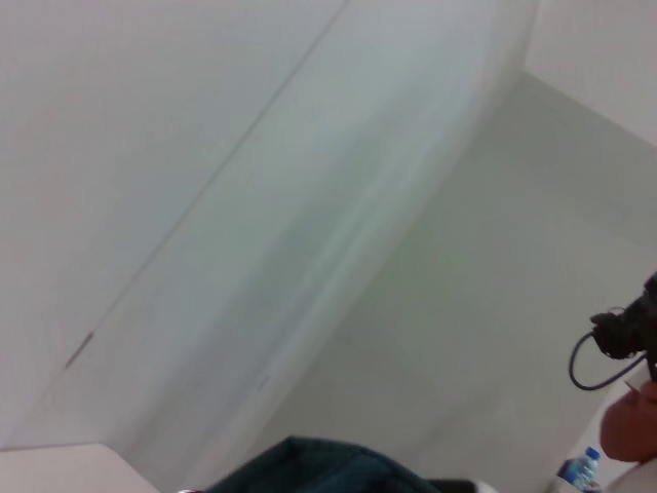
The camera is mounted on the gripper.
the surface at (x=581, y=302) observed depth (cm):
165.2
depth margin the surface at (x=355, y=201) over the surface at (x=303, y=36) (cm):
48.6
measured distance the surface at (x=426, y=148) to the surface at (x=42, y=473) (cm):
93.7
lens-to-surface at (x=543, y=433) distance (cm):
161.4
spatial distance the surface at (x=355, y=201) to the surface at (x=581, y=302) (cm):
85.4
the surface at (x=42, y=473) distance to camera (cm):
67.2
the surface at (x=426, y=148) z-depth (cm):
131.1
